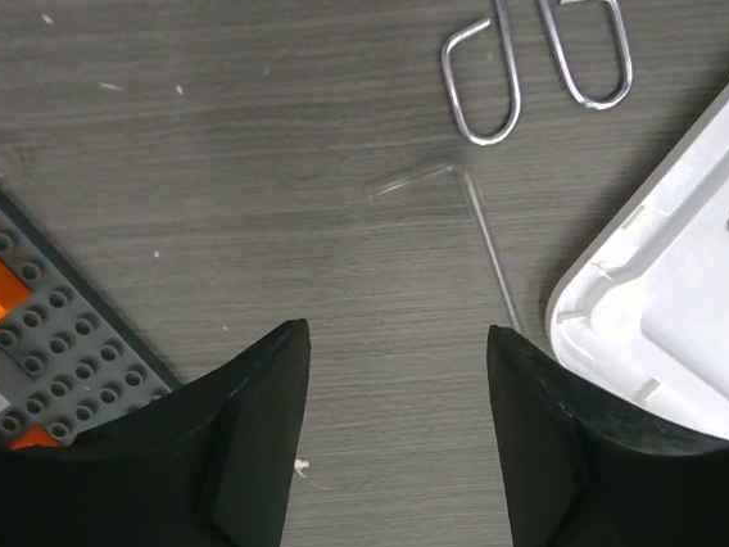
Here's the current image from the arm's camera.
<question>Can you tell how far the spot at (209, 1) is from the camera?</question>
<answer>Depth: 8.8 in.</answer>
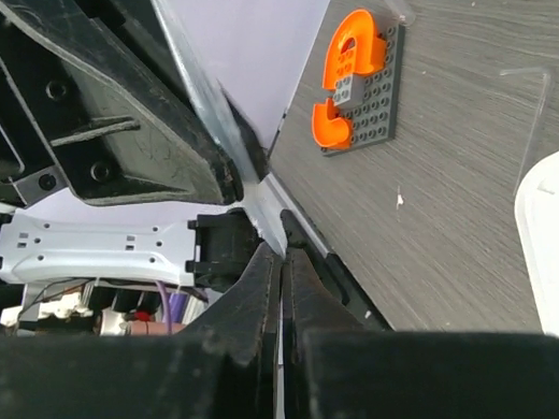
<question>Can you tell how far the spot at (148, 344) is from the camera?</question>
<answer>Depth: 1.3 in.</answer>
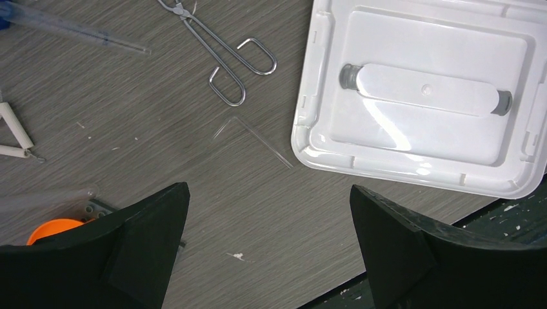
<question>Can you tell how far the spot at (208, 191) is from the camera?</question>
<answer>Depth: 13.3 in.</answer>
